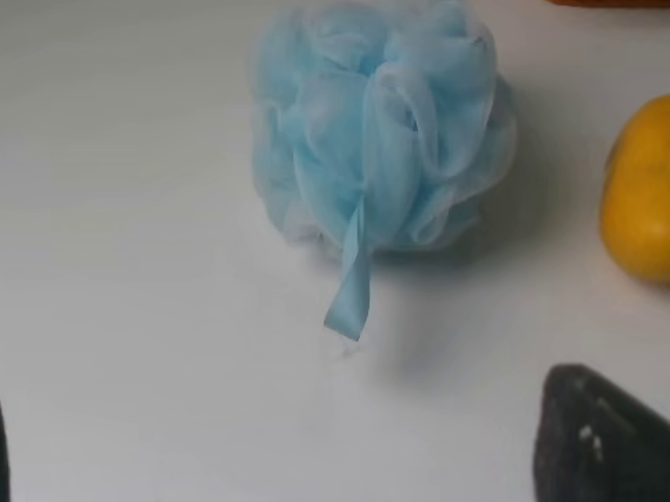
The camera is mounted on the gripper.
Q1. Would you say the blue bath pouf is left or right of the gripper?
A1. right

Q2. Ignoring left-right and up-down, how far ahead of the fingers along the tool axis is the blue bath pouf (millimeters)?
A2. 262 mm

